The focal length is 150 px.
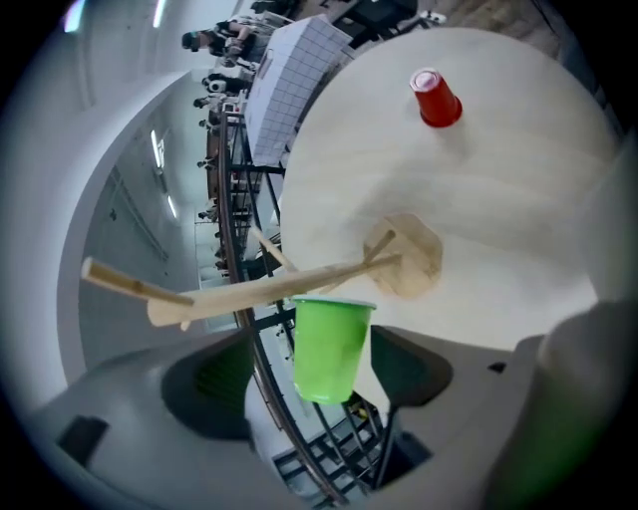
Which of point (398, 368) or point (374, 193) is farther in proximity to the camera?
point (374, 193)

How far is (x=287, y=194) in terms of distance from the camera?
60.3 cm

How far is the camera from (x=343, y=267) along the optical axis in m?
0.175

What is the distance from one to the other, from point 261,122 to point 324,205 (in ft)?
2.879

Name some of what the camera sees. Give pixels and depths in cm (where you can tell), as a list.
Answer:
- green cup (332,349): 9.5 cm
- red cup (437,97)

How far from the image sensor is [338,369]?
9.3 cm

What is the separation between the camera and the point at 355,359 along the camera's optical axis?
0.100 metres

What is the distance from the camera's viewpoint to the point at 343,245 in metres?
0.386

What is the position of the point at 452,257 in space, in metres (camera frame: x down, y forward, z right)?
(0.004, 0.191, 0.212)

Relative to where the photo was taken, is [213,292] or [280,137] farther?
[280,137]

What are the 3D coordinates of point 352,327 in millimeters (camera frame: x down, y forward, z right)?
(52, 99, 25)

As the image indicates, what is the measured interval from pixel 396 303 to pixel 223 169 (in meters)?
1.409

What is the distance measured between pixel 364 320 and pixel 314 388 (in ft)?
0.213

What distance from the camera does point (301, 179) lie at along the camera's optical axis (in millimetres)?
501

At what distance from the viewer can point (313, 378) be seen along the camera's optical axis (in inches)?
3.63

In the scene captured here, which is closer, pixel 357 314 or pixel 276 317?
pixel 357 314

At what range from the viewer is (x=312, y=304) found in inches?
4.12

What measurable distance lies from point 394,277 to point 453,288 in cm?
10.6
